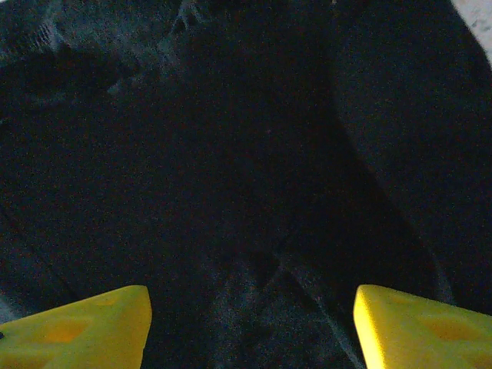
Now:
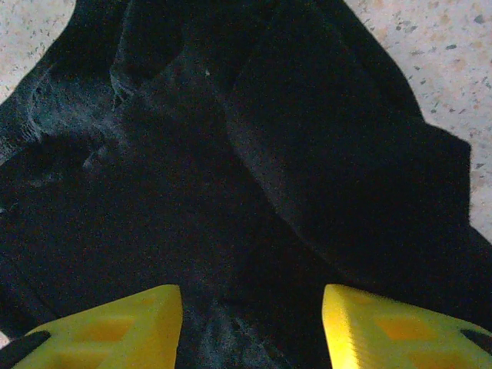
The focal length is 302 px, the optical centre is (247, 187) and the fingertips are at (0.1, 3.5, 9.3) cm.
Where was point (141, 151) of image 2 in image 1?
[195, 83]
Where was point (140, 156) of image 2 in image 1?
[190, 90]
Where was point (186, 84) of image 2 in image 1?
[283, 19]
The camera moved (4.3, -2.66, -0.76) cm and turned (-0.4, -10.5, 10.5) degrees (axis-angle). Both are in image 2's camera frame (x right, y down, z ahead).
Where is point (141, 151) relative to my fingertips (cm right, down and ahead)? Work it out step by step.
Match in image 1: (195, 83)
Lens distortion: small
With the camera's turn undone = (195, 83) rotated by (0.4, 10.5, -10.5) degrees = (233, 89)
Disparity in x = 233 − 141 = 92 px
Pixels from centre = 233 − 247 = -14 px
Depth = (focal length × move right − pixels from centre × move ahead) / disparity = (302 × 4.3 − (-14) × (-0.76)) / 92 = (1298.6 − 10.64) / 92 = 1287.96 / 92 = 14.0 cm
Right of the camera = (x − centre x) × depth / focal length = (141 − 247) × 14.0 / 302 = -4.9 cm
Down from the camera = (y − centre y) × depth / focal length = (151 − 187) × 14.0 / 302 = -1.7 cm
Offset = (right, down, depth) − fingertips = (-4.9, -1.7, 14.0) − (0.1, 3.5, 9.3) = (-5.0, -5.2, 4.7) cm
If I closed now, would that point be between the fingertips? no
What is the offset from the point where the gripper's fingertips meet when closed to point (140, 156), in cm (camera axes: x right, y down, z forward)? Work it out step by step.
Match in image 1: (190, 90)
Lens distortion: small
With the camera's turn undone = (190, 90) rotated by (0.4, 10.5, -10.5) degrees = (229, 97)
Disparity in x = 229 − 140 = 89 px
Pixels from centre = 229 − 247 = -18 px
Depth = (focal length × move right − pixels from centre × move ahead) / disparity = (302 × 4.3 − (-18) × (-0.76)) / 89 = (1298.6 − 13.68) / 89 = 1284.92 / 89 = 14.4 cm
Right of the camera = (x − centre x) × depth / focal length = (140 − 247) × 14.4 / 302 = -5.1 cm
Down from the camera = (y − centre y) × depth / focal length = (156 − 187) × 14.4 / 302 = -1.5 cm
Offset = (right, down, depth) − fingertips = (-5.1, -1.5, 14.4) − (0.1, 3.5, 9.3) = (-5.2, -5.0, 5.1) cm
If I closed now, would that point be between the fingertips? no
